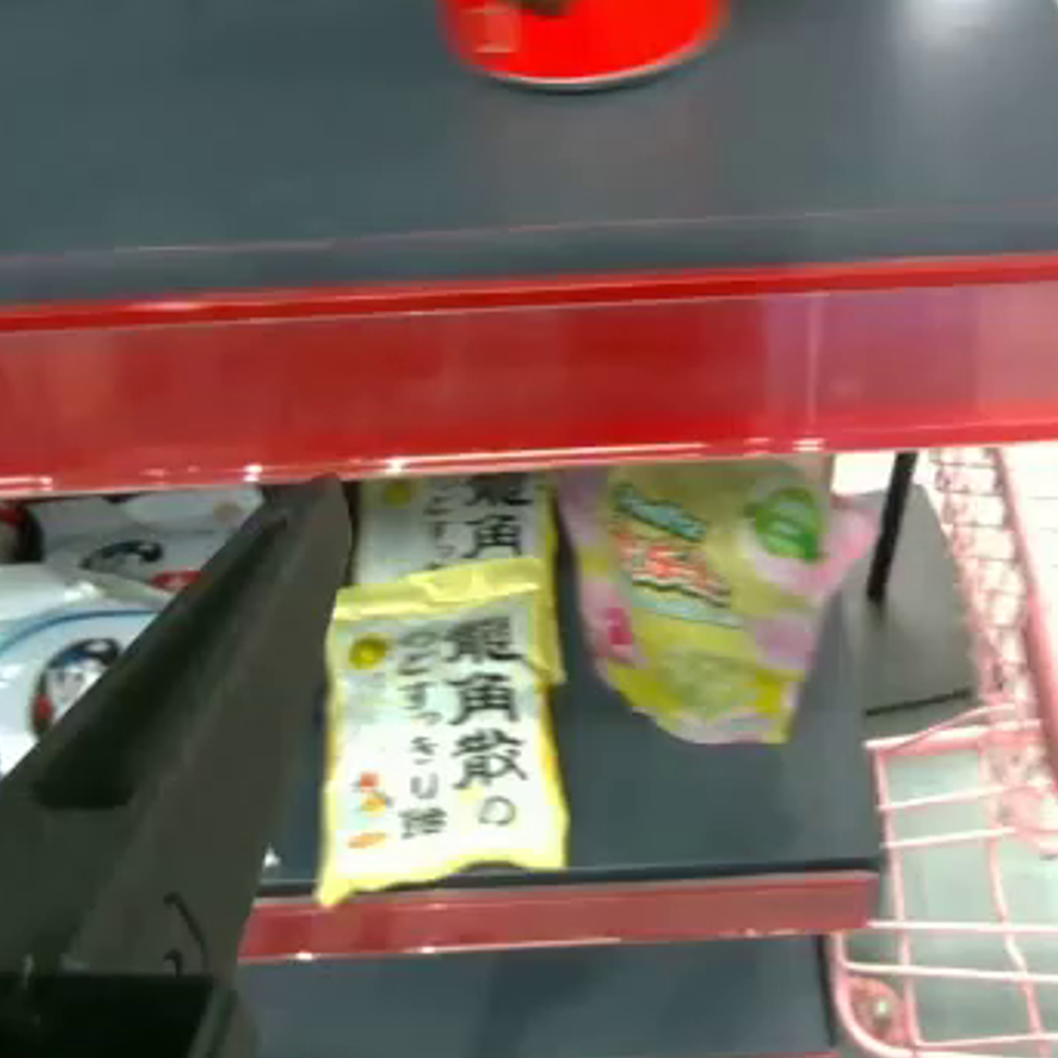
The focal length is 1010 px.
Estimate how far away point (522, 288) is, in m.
0.19
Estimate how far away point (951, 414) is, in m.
0.21
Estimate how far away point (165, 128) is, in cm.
22.0
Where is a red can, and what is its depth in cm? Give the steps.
Position in the image: (550, 38)
Edge pixels: (451, 40), (707, 40)
Apparent size = 707 − 451 = 256 px
Real size ≈ 5.9 cm
Distance from the camera = focal length × real size ÷ apparent size = 1010 × 5.9 ÷ 256 = 23.3 cm
